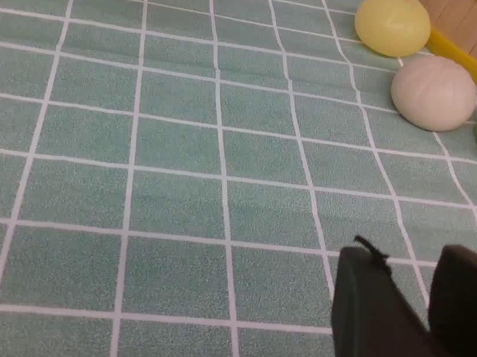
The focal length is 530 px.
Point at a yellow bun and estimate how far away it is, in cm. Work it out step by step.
Location: (392, 24)
Edges: (358, 7), (427, 41)
Size in pixels = sqrt((427 - 358)**2 + (41 - 7)**2) = 77 px
True size ~ 5.4 cm
Distance = focal length * true size / size in pixels = 530 * 5.4 / 77 = 37.2 cm
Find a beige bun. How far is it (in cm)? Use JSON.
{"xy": [434, 93], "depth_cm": 32.1}
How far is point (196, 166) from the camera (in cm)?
26.7
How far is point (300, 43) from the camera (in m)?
0.37
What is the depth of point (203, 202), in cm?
25.2
